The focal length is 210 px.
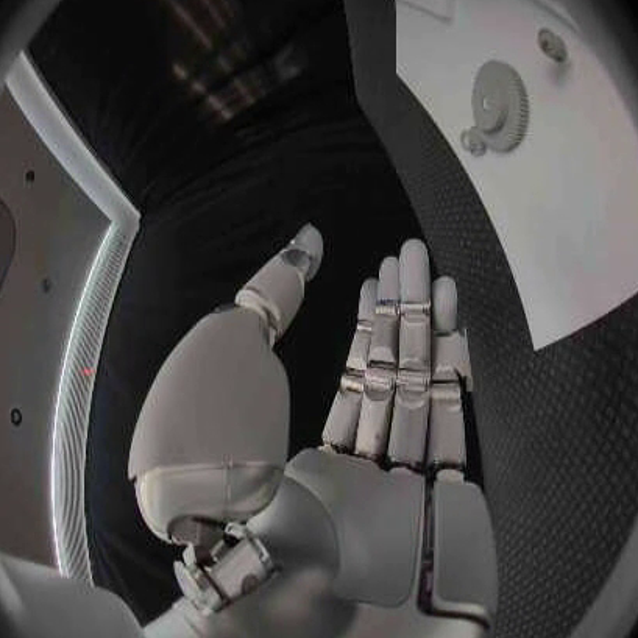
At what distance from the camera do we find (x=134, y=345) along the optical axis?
0.97 meters

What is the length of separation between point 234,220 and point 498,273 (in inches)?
45.22

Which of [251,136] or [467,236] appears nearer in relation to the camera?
[467,236]

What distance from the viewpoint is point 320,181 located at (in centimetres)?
98.2

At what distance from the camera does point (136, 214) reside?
4.846 ft

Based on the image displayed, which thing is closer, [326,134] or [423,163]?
[423,163]

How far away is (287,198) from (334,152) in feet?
1.08

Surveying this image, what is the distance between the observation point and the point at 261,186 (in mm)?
1087

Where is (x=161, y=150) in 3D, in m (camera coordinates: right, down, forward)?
(-1.203, -1.064, 1.188)

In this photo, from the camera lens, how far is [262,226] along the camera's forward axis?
967 mm

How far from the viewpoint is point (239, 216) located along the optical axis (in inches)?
41.36

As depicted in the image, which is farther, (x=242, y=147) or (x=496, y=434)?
(x=242, y=147)

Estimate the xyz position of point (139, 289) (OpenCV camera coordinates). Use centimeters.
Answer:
(-119.0, -17.2, 111.5)

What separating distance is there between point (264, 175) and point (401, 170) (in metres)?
0.97

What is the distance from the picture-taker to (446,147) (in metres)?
0.21

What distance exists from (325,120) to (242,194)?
632 millimetres

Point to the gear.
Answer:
[496, 106]

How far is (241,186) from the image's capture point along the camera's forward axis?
3.733 feet
